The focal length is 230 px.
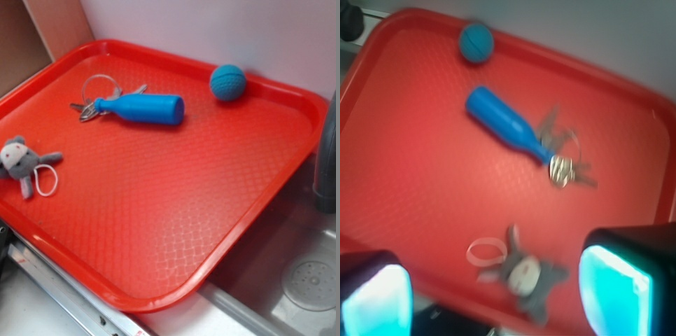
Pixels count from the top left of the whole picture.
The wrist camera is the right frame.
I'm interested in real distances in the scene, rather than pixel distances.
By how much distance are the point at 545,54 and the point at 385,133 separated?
0.765 ft

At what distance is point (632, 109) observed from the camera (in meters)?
0.321

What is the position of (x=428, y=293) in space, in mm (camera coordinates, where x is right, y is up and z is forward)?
(-88, -140, 246)

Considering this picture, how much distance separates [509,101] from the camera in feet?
0.996

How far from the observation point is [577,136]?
12.05 inches

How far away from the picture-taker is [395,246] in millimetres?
265

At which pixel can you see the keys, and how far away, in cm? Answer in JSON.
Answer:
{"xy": [565, 164], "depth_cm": 29.8}

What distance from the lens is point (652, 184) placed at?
1.009 feet

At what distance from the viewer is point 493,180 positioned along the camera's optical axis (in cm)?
28.8

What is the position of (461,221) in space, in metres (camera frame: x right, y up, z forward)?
(-0.056, -0.065, 0.277)

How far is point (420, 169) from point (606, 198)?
0.239 m

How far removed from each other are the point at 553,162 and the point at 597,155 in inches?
2.39

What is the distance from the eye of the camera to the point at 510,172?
11.46 inches

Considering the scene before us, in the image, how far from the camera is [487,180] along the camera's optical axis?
0.287 meters

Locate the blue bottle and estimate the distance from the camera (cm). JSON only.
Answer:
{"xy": [504, 126], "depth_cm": 28.1}

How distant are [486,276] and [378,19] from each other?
1.263 ft
